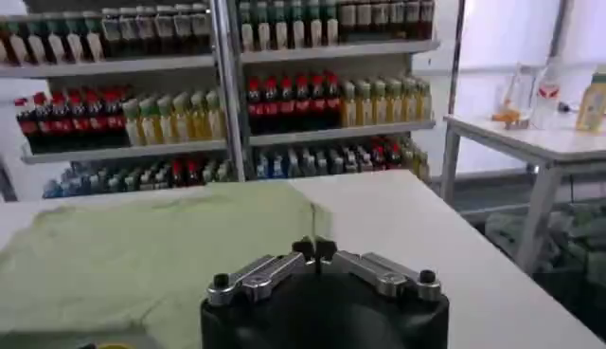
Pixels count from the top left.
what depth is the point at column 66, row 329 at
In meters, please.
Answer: 0.363 meters
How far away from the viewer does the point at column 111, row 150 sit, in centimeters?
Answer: 136.5 centimeters
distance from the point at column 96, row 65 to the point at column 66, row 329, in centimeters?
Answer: 125.4 centimeters
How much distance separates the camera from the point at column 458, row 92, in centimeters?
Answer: 209.3 centimeters
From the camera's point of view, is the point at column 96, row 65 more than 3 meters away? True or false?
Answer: False
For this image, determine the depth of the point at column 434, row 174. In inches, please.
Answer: 84.5 inches
